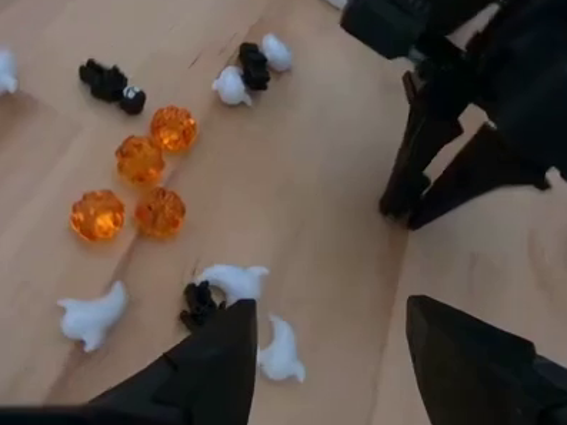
Should a person facing the camera turn left to look at the white ghost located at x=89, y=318?
A. no
B. yes
A.

Coming at the white ghost from the side opposite the gripper: is that from the left or right in the image?
A. right
B. left
B.

Would turning the camera right swing it away from or toward the orange trinket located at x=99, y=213?
A. away from
B. toward
A.

